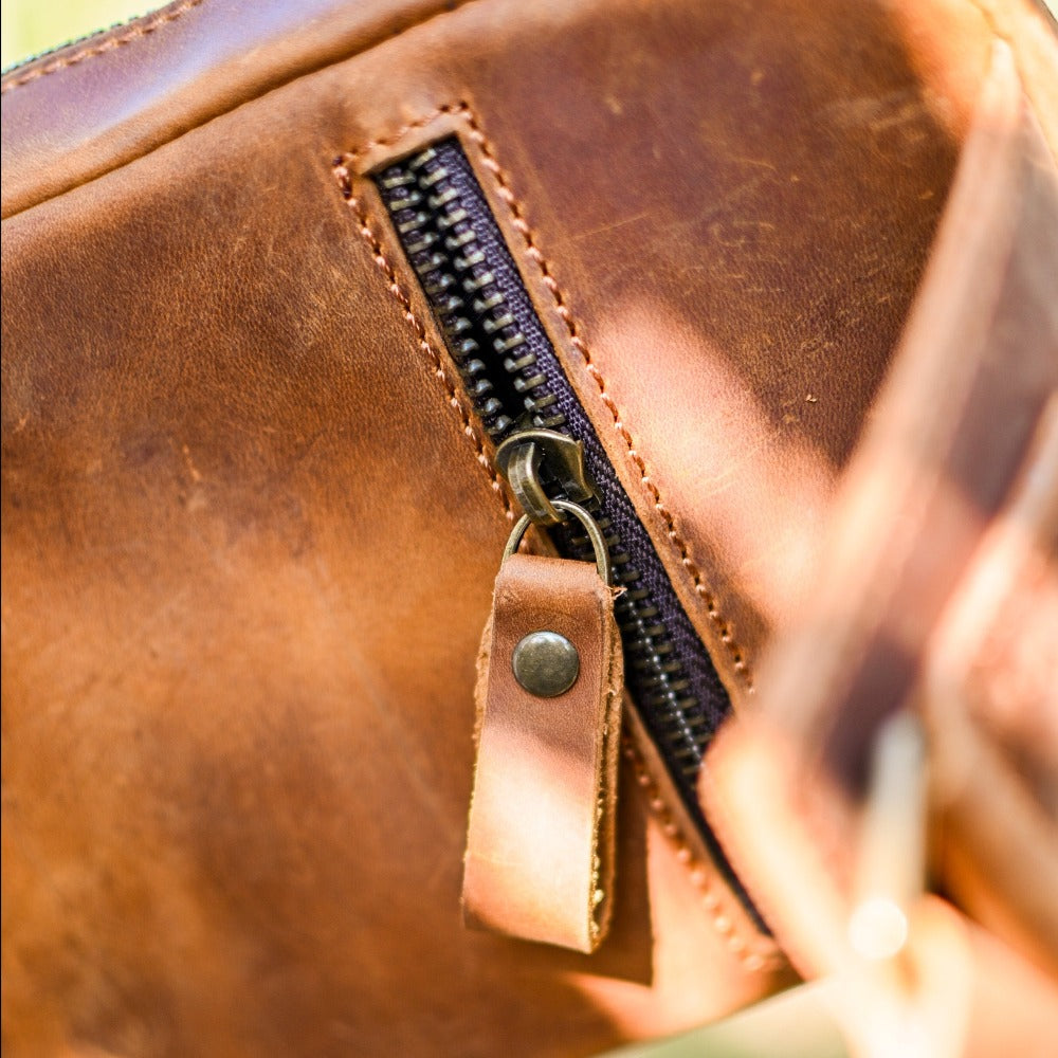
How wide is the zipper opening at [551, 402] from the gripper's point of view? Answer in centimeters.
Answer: 1.2
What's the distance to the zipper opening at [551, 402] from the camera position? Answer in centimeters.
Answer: 18.4
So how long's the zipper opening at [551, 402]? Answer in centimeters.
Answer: 10.8
